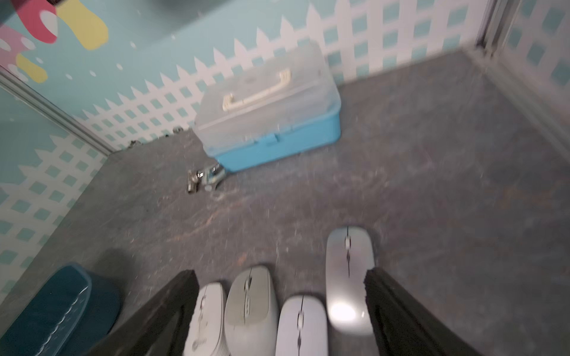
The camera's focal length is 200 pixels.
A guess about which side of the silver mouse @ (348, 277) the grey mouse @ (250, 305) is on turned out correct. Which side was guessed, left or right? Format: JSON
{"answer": "left"}
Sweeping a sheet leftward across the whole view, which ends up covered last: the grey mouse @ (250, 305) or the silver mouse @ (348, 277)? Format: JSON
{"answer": "the grey mouse"}
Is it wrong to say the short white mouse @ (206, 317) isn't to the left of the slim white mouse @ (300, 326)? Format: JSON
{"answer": "yes"}
